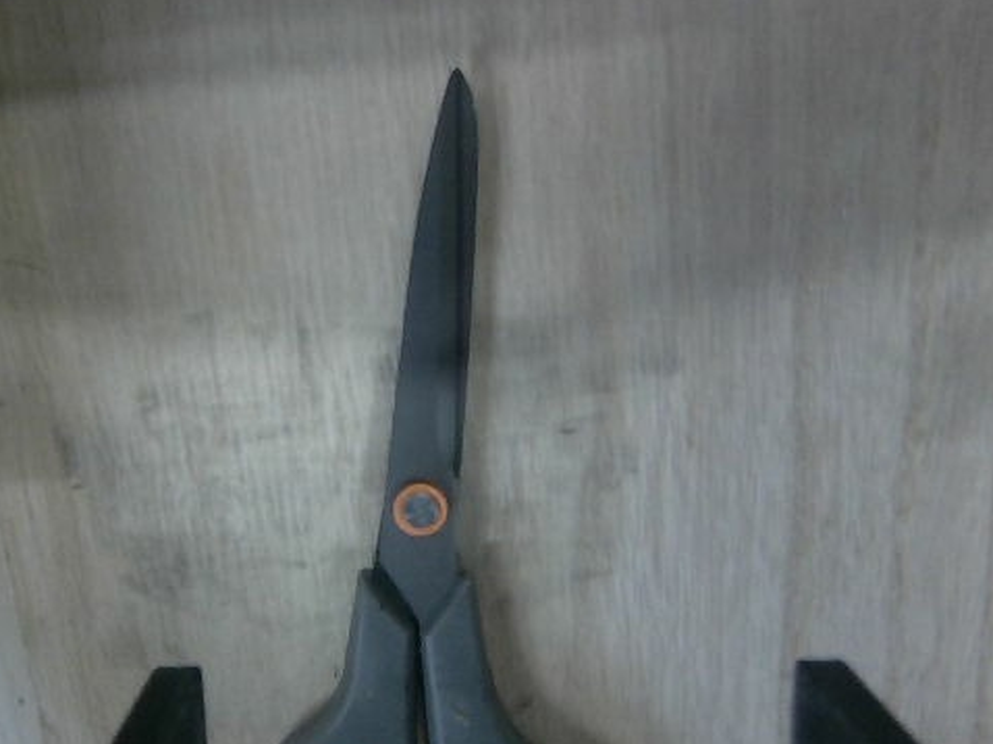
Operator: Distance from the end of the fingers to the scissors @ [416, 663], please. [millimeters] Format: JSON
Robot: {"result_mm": 38}
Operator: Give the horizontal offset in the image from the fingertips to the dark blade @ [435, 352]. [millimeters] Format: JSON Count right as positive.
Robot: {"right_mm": -9}
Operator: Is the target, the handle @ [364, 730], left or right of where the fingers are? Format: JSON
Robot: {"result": "left"}
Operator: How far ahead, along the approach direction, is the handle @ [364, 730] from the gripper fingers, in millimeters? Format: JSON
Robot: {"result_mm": 33}
